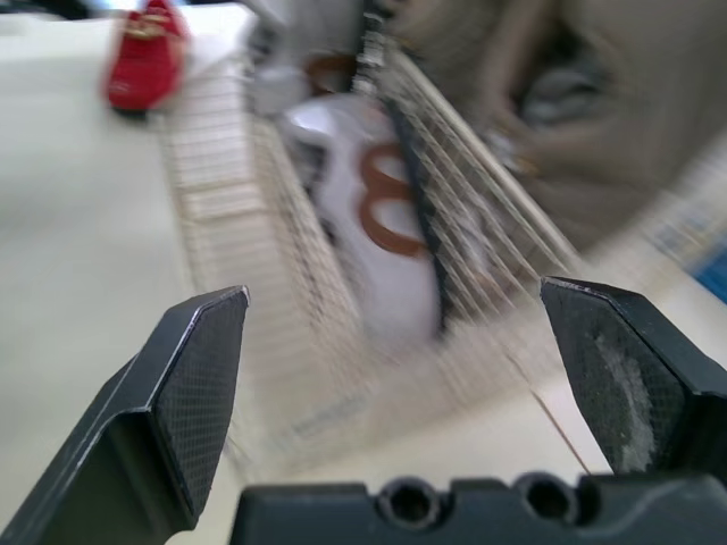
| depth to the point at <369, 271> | 22.2 cm |
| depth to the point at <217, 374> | 8.1 cm |
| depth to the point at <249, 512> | 4.7 cm |
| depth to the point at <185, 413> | 6.7 cm |
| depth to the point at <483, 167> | 19.3 cm |
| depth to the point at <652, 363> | 6.5 cm |
